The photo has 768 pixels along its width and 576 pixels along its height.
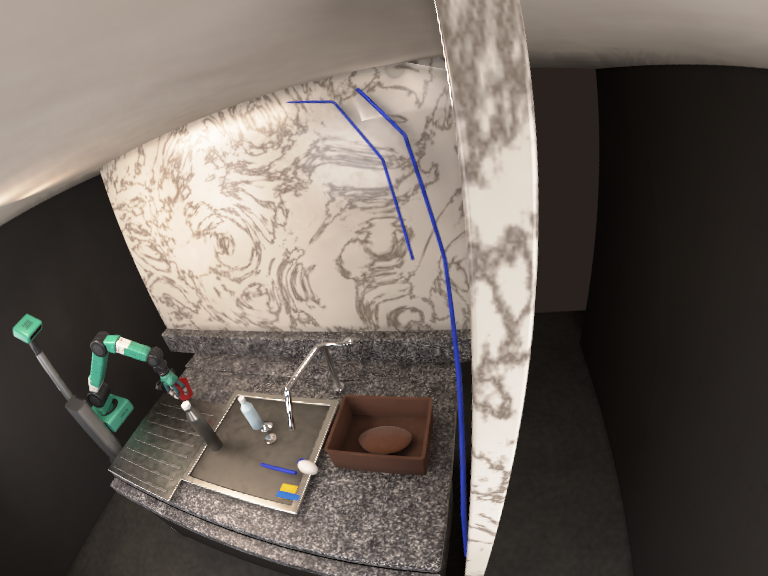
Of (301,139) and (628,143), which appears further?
(628,143)

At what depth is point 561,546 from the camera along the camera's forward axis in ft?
4.608

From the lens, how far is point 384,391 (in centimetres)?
156.7

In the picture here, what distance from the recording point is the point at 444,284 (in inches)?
59.69

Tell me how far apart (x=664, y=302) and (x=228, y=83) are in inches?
74.02

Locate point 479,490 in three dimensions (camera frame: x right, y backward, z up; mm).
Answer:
(126, -401, -268)

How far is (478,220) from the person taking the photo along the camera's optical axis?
22.0cm

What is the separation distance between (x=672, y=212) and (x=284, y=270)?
182.9 cm

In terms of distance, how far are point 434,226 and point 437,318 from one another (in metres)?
0.521

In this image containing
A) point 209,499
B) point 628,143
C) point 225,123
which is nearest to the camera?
point 209,499

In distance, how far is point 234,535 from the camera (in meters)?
1.040

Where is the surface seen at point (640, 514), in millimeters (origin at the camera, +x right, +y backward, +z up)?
(1360, -1238, -1201)

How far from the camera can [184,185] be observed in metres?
1.497

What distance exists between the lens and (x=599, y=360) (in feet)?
7.286

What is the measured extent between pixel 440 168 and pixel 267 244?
0.863 metres

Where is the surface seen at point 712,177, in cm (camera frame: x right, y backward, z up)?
(117.7, -82.5, 39.6)

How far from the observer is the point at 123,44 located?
0.217 m

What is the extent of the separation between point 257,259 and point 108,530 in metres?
2.553

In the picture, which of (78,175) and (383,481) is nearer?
(383,481)

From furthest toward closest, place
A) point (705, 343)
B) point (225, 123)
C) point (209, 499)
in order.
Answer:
point (225, 123), point (209, 499), point (705, 343)

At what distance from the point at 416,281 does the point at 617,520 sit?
72.58 inches

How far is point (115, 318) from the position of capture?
235.0cm

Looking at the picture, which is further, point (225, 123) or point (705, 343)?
point (225, 123)
